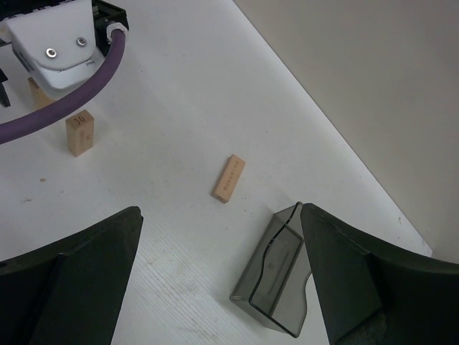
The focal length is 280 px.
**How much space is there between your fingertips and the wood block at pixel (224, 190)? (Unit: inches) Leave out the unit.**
11

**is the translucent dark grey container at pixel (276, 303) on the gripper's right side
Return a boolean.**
True

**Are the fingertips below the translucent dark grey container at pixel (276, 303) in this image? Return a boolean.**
False

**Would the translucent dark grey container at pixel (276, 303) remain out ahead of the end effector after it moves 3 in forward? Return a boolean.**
False

